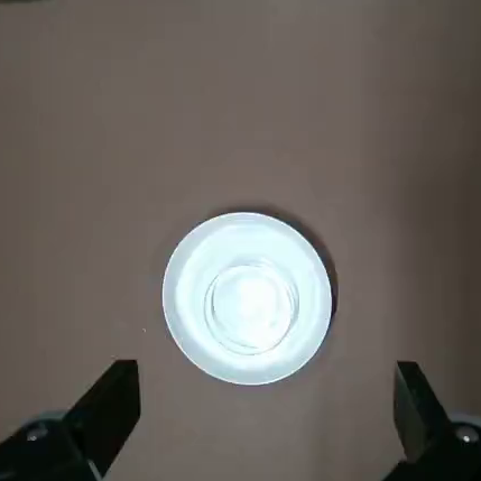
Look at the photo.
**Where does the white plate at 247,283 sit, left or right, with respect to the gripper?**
From the hand's current position, the white plate at 247,283 is to the left.

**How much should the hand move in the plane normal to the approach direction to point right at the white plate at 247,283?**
The in-plane displacement from the gripper axis to the white plate at 247,283 amounts to 4.6 centimetres left and 5.0 centimetres down.

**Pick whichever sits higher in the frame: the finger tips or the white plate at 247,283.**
In the frame, the white plate at 247,283 appears higher than the finger tips.

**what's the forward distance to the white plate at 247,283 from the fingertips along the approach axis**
Along the tool axis, the white plate at 247,283 sits beyond the tool tip by 31.2 centimetres.

